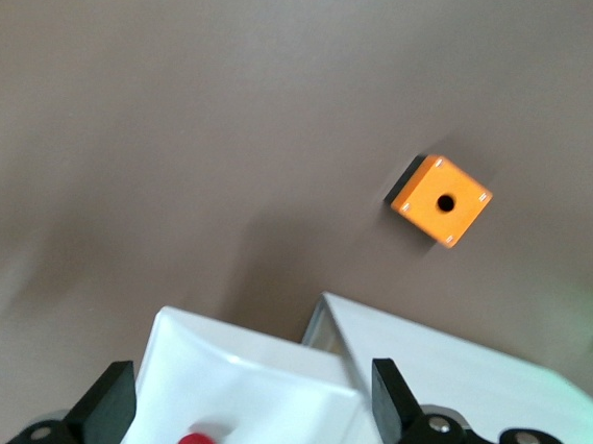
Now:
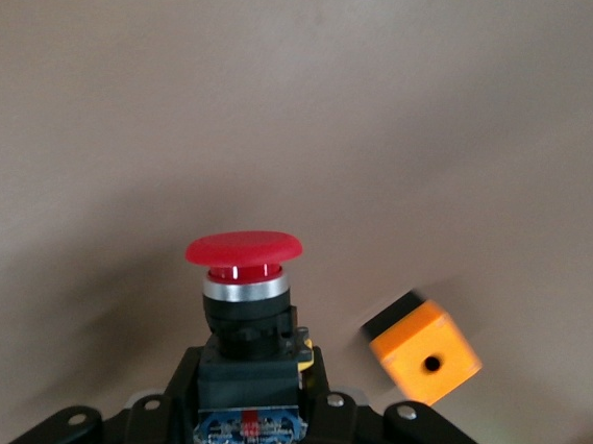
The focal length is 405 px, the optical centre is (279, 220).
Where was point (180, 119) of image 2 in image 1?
[183, 74]
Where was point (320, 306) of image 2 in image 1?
[342, 192]
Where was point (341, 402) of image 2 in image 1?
on the gripper
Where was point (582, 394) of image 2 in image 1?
out of view
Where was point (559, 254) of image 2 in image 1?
[546, 82]
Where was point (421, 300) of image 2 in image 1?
[424, 157]
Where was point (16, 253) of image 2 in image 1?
[100, 215]
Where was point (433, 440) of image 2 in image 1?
on the gripper
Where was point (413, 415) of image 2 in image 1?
on the gripper
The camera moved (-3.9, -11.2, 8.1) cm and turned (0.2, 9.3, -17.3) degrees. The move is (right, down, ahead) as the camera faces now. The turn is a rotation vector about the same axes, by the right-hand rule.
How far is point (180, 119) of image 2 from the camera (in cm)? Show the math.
Match in image 1: (183, 74)
Lens distortion: small
Corrected for the turn = (183, 74) rotated by (-0.2, -9.3, 17.3) degrees = (162, 36)
Shift in y = 36 − 119 = -83 px
Pixels from centre = 36 − 220 = -184 px
Depth = (focal length × move down − pixels from centre × move ahead) ÷ shift = (405 × (-11.2) − (-184) × 8.1) ÷ (-83) = (-4536 − (-1490.4)) ÷ (-83) = -3045.6 ÷ (-83) = 36.7 cm
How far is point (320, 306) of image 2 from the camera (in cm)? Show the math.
Match in image 1: (342, 192)
Lens distortion: small
Corrected for the turn = (342, 192) rotated by (-0.2, -9.3, 17.3) degrees = (282, 204)
Shift in y = 204 − 306 = -102 px
Pixels from centre = 204 − 220 = -16 px
Depth = (focal length × move down − pixels from centre × move ahead) ÷ shift = (405 × (-11.2) − (-16) × 8.1) ÷ (-102) = (-4536 − (-129.6)) ÷ (-102) = -4406.4 ÷ (-102) = 43.2 cm
